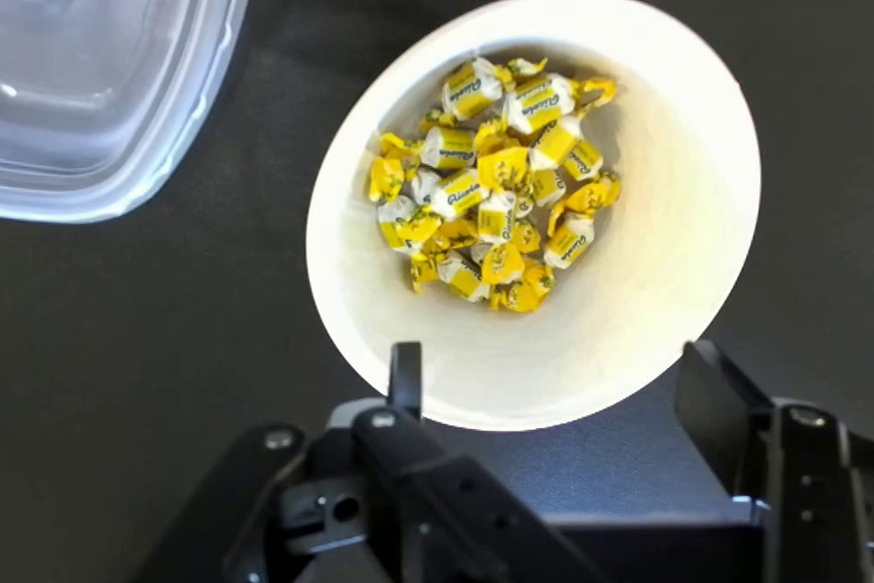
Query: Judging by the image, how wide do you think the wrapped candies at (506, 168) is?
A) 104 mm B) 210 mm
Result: A
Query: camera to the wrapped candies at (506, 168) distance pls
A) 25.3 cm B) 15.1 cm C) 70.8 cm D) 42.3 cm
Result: A
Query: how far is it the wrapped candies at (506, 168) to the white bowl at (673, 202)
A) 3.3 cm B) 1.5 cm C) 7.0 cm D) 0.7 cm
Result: C
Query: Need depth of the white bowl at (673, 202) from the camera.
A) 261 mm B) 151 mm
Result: A
